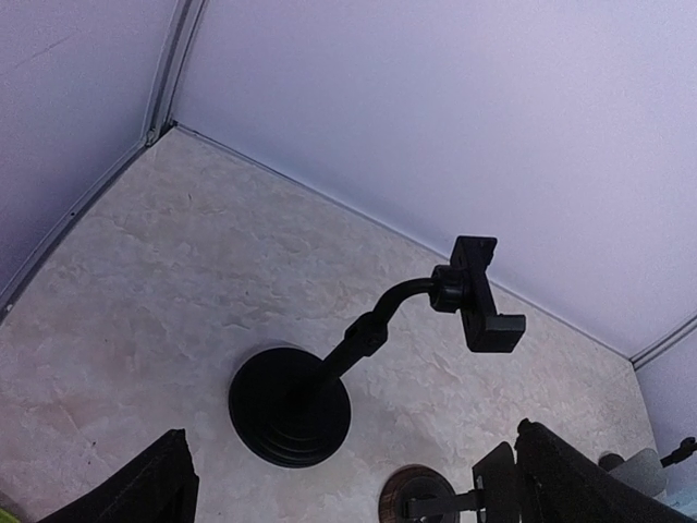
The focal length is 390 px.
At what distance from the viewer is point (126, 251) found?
1.115ft

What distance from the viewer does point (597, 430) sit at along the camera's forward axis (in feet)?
1.725

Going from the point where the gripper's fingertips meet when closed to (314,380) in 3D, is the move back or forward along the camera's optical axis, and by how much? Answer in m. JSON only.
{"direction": "forward", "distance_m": 0.189}

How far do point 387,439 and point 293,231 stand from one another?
0.884 ft

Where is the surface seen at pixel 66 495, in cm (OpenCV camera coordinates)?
(-20.1, 16.6, 18.5)

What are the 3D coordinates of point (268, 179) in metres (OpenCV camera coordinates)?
(-0.113, -0.115, 0.520)

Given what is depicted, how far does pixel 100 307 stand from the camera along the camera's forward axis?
29.1 centimetres

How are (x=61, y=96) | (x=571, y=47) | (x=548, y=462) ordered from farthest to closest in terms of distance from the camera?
(x=571, y=47)
(x=61, y=96)
(x=548, y=462)

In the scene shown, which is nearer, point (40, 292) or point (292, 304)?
point (40, 292)

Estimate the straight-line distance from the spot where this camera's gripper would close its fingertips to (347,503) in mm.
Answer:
252

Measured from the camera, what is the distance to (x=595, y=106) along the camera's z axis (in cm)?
43.4

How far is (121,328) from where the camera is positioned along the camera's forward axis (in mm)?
291

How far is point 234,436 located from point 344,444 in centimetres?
10.3

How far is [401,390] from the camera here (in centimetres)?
40.0

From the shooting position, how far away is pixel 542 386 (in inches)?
20.68

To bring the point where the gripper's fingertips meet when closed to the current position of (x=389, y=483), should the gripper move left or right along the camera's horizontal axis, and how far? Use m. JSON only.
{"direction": "right", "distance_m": 0.035}

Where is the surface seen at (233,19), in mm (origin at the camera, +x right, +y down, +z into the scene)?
(-150, -313, 412)

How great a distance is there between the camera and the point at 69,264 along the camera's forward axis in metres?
0.297

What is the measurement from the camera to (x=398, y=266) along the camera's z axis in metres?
0.536

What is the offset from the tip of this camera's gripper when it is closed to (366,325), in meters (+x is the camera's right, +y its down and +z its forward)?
(0.009, -0.013, 0.135)

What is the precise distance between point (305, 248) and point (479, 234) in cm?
30.5

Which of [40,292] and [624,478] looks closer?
[40,292]

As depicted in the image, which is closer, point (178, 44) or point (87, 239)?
point (87, 239)

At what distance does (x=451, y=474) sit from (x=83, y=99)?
0.540 metres

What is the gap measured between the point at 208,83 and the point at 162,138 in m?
0.101

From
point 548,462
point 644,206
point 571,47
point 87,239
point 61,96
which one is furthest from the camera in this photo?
point 644,206

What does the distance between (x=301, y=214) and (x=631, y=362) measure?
87.5 cm
